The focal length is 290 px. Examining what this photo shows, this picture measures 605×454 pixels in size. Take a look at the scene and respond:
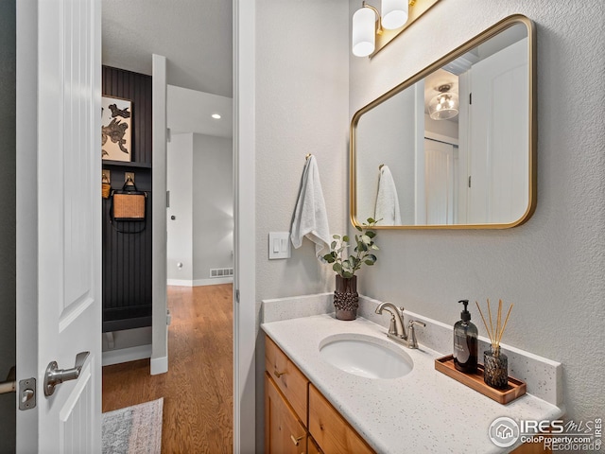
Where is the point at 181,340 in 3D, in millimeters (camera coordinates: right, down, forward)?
(-1261, 1182, 2996)

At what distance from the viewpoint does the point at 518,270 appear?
2.65ft

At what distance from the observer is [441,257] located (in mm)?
1038

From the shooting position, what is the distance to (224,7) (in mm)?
1917

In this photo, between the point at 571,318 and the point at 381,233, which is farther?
the point at 381,233

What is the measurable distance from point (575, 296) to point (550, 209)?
0.72ft

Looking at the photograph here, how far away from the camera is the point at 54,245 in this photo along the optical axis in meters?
0.61

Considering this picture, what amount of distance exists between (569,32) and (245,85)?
110 centimetres

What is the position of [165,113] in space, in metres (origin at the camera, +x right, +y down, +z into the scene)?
(-1.18, -0.98, 2.49)

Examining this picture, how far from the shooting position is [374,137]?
4.44 feet

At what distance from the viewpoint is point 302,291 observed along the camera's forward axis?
1425 mm

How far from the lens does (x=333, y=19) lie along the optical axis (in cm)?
151

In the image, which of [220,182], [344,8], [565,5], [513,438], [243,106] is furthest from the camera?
[220,182]

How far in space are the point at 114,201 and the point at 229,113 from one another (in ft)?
8.54

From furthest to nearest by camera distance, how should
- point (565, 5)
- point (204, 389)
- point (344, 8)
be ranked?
point (204, 389) → point (344, 8) → point (565, 5)

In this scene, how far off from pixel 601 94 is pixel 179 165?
5894mm

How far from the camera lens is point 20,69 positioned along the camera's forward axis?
0.55 meters

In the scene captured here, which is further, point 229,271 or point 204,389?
point 229,271

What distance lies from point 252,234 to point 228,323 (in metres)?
2.54

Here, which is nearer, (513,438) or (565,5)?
(513,438)

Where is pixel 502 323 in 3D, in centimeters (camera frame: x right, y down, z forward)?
(59, 28, 85)

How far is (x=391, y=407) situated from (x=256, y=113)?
48.1 inches

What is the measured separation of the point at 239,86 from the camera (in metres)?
1.29
